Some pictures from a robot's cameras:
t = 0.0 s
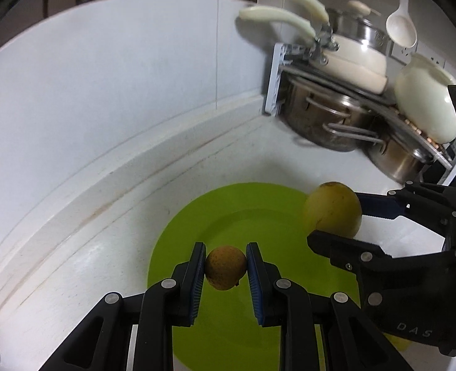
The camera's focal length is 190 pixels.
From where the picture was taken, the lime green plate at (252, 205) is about 8.6in away.
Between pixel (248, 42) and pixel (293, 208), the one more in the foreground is pixel (293, 208).
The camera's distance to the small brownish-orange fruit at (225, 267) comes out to 4.0in.
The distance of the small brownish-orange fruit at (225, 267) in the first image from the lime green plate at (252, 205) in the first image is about 4.9in.
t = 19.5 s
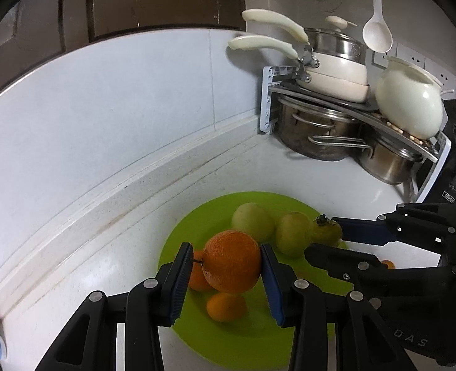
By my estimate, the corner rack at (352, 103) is 11.5in from the camera.
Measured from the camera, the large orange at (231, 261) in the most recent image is 3.9in away.
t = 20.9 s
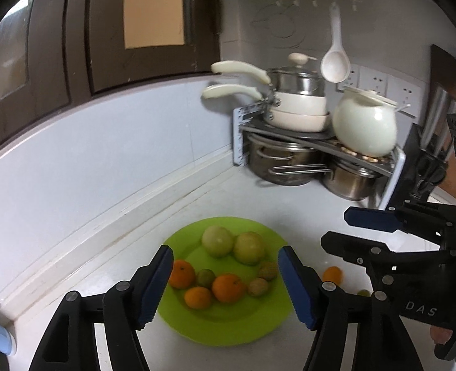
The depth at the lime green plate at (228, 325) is 7.6in.
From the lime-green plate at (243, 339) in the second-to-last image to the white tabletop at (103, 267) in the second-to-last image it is 7.7in.
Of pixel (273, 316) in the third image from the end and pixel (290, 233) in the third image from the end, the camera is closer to pixel (273, 316) in the third image from the end.
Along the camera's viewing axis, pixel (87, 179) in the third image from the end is 7.6in out.
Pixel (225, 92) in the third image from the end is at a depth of 12.3in.
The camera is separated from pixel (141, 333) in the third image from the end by 1.7in.
